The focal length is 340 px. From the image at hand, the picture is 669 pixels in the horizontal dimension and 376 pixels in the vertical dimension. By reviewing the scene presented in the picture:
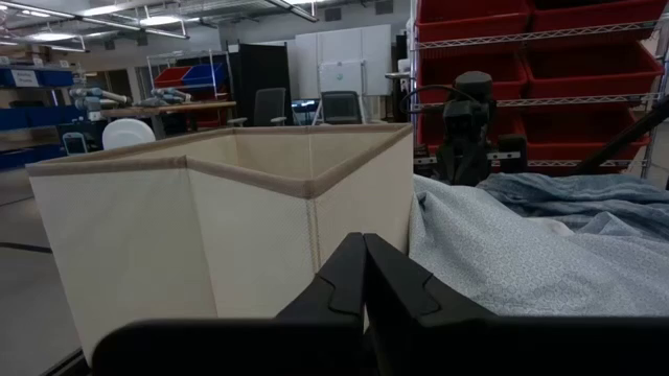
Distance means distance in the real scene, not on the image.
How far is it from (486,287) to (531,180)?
389 millimetres

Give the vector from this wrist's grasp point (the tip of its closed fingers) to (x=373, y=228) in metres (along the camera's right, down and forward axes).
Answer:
(0.019, 0.010, 0.158)

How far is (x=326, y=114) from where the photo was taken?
11.469 ft

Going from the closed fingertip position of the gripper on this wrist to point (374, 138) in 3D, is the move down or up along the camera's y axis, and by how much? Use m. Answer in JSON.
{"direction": "up", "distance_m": 0.083}

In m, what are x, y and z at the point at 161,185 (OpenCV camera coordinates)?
(-0.135, -0.005, 0.258)

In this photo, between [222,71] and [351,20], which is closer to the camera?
[222,71]

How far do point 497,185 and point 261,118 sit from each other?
2.979 metres

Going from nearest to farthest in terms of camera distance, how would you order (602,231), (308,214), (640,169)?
(308,214), (602,231), (640,169)

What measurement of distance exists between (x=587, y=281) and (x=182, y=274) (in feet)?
1.136

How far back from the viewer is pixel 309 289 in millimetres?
69

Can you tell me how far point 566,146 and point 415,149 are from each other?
161.6 centimetres

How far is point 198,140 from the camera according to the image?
0.458 m

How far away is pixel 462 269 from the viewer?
31.8 centimetres

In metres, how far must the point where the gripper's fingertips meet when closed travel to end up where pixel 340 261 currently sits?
0.028

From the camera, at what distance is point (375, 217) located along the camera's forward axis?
0.271 metres

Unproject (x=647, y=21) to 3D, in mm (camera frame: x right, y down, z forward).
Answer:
(1351, -740, 1463)

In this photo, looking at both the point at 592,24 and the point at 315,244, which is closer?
the point at 315,244

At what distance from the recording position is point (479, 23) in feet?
5.362

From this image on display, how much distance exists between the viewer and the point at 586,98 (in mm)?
1572

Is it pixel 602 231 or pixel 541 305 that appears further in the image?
pixel 602 231

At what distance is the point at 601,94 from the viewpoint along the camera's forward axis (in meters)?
1.563

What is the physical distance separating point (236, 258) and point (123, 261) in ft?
0.374

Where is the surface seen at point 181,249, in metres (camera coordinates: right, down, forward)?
(-0.124, 0.046, 0.268)

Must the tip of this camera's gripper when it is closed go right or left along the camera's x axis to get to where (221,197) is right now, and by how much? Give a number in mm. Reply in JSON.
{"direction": "left", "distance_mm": 90}

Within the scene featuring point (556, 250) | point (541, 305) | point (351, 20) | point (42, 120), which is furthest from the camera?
point (351, 20)

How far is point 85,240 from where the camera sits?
0.281 metres

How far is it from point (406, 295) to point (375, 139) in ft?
1.162
